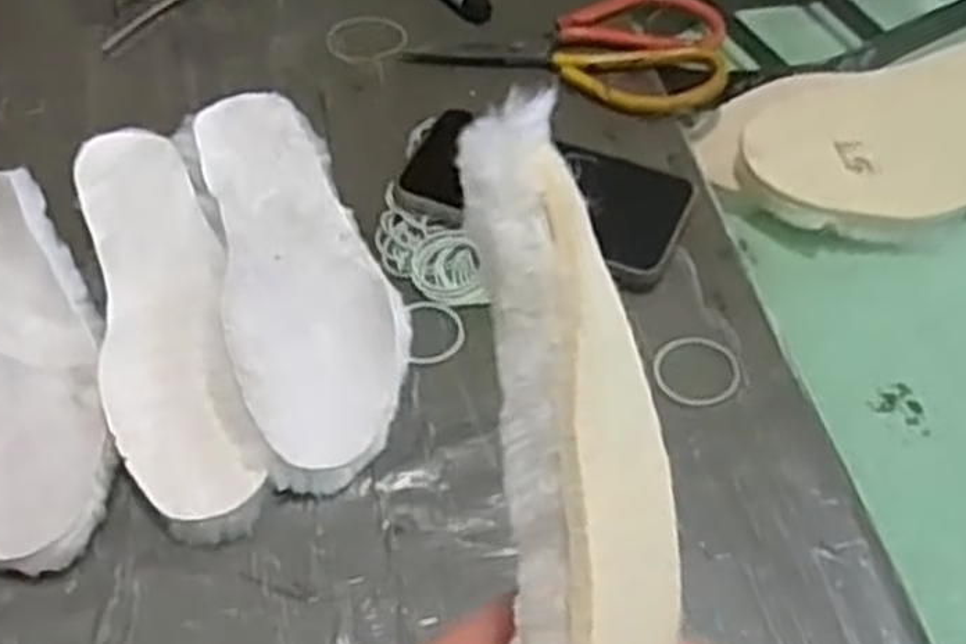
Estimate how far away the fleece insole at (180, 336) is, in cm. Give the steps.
Edges: (122, 129), (209, 543)
Real span ≈ 22.6 cm
Span in pixels = √((209 − 122)² + (543 − 129)²) = 423 px
Focal length ≈ 1110 px
Distance = focal length × real span ÷ span in pixels = 1110 × 22.6 ÷ 423 = 59.3 cm
